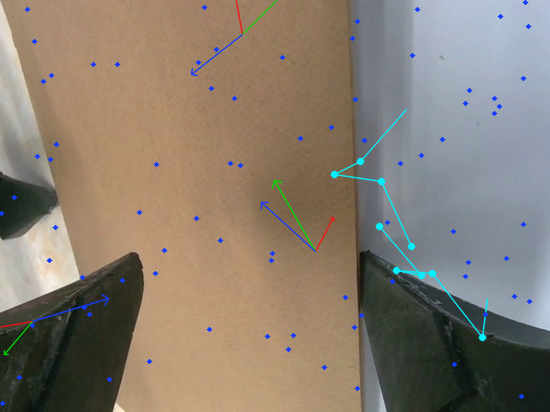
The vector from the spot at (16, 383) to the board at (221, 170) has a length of 13.0 centimetres.
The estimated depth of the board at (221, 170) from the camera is 18.5 centimetres.
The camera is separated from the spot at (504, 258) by 14.0 centimetres.
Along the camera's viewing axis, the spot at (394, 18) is 13.7 centimetres out.
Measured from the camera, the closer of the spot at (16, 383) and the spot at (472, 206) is the spot at (16, 383).
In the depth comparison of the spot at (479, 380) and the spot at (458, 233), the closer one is the spot at (479, 380).
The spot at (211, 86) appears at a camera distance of 17.3 centimetres.
